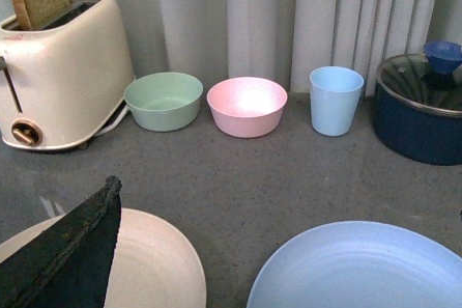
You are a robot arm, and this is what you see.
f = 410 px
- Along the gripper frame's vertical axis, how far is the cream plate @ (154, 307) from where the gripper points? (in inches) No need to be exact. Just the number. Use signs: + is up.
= -10
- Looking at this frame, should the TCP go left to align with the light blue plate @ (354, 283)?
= no
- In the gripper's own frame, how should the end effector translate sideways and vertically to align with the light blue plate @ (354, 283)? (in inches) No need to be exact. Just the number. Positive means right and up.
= (3, -11)
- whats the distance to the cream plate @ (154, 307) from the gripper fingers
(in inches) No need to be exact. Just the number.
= 12
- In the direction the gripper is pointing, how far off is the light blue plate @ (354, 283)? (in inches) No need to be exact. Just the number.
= 7
